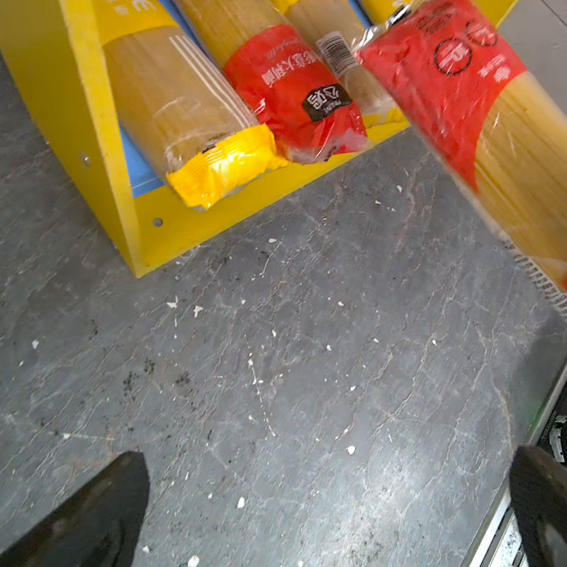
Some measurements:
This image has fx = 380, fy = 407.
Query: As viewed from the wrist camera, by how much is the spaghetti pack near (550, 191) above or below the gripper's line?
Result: 0.025 meters up
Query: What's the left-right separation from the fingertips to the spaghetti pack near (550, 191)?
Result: 0.126 meters right
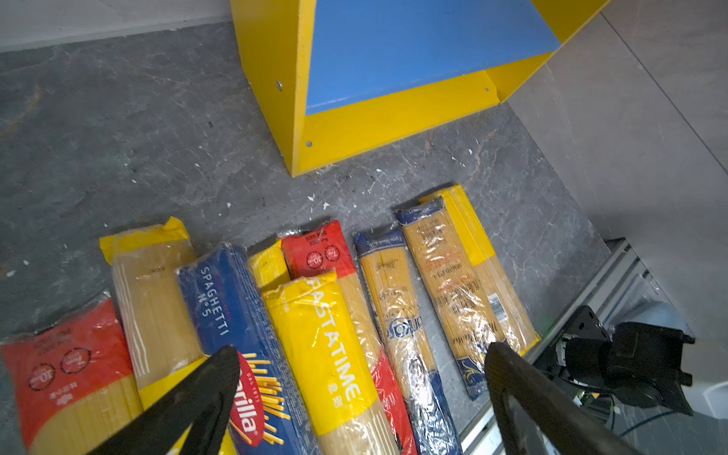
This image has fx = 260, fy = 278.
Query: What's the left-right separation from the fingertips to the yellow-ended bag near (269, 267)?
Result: 0.113 meters left
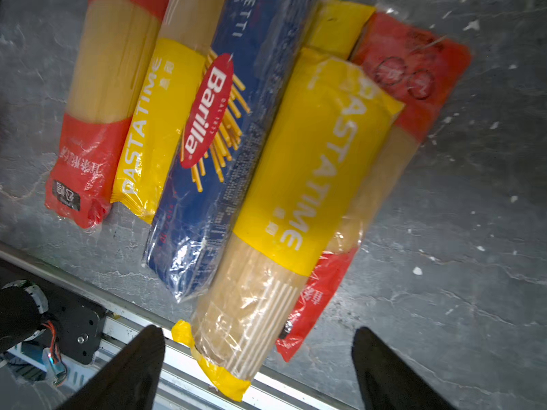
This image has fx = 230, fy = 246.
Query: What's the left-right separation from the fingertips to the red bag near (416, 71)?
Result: 0.122 meters right
